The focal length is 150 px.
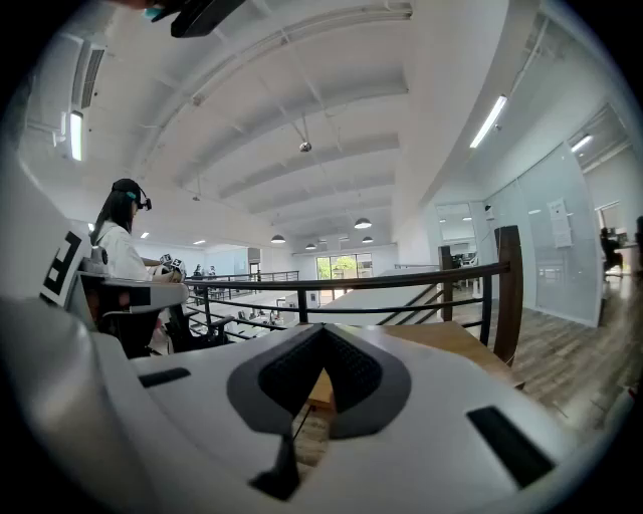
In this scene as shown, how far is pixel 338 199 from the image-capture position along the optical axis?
200.25 inches

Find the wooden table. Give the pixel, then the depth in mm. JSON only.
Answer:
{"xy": [452, 336], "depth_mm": 520}

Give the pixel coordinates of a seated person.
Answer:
[122, 252]

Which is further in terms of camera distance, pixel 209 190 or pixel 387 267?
pixel 387 267

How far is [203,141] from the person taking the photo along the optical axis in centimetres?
219.0

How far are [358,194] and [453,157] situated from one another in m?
3.708

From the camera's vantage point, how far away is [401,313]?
85.46 inches

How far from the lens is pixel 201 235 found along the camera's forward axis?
4148mm

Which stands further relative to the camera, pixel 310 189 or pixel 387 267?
pixel 387 267

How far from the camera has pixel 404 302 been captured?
220.1cm

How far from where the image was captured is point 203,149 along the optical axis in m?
2.382

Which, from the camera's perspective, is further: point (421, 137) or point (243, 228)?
point (243, 228)

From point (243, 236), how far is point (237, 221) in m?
0.602

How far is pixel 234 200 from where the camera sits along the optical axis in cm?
457.5

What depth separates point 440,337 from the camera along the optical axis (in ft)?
1.784

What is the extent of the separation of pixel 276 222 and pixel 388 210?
15.101 ft

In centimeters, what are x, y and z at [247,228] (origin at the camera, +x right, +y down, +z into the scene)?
(-292.8, -90.5, 540.6)

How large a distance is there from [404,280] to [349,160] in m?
3.512

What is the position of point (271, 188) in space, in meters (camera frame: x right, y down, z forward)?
(-1.615, -1.964, 4.331)
